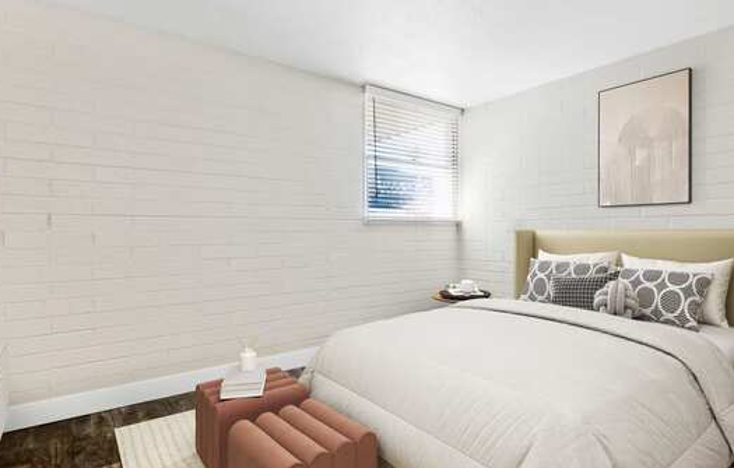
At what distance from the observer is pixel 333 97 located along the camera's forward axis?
382 centimetres

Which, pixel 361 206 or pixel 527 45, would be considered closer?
pixel 527 45

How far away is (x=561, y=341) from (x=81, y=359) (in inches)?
110

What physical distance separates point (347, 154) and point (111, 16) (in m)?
1.94

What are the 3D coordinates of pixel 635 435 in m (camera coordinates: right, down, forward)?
(0.88, 0.66, 1.34)

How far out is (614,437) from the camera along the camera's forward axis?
1.29 m

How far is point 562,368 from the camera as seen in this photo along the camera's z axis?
1.59m

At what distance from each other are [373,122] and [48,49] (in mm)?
2421

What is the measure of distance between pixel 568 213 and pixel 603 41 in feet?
4.53

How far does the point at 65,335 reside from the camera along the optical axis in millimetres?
2691

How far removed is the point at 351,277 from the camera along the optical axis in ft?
12.8

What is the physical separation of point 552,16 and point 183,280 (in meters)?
3.03

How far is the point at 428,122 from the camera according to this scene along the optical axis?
444 centimetres

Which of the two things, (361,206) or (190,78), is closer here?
(190,78)

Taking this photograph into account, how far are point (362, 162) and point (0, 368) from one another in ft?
9.37

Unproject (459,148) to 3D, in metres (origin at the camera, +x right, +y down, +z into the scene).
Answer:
(1.04, -0.95, 4.67)

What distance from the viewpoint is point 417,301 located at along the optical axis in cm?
435

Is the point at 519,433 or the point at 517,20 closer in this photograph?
the point at 519,433

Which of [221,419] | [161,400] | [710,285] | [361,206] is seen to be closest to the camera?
[221,419]

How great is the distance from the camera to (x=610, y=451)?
1253 mm

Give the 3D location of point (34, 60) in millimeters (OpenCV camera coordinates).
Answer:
(-1960, -1026, 2631)

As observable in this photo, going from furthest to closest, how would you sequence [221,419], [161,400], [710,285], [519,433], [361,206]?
[361,206] → [161,400] → [710,285] → [221,419] → [519,433]

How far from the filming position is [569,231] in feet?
11.5
